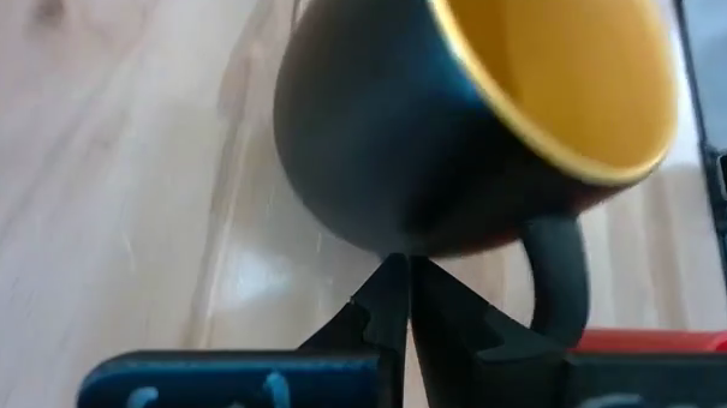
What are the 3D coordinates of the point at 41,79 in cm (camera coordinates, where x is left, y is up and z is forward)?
(11.1, 4.3, 13.5)

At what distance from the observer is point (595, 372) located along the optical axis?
0.03 m

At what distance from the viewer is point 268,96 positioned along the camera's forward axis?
0.17 metres

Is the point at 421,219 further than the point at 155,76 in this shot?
No

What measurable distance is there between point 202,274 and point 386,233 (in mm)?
76

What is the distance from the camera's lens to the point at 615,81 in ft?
0.38

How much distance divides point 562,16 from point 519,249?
12.5 cm

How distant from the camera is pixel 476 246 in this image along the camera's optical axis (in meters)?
0.10

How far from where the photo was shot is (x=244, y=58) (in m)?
0.17

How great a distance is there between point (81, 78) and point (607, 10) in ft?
0.58

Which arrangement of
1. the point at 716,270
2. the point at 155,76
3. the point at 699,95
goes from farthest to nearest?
the point at 699,95 > the point at 716,270 > the point at 155,76

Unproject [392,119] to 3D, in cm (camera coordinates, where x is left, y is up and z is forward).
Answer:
(-0.6, 1.7, 8.0)

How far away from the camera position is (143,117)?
14.6 centimetres

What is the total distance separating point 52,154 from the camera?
0.13 meters

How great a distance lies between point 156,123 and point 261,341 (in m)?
0.09

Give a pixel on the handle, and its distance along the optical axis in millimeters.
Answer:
(561, 277), 84 millimeters

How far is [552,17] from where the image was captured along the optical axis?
12.6cm
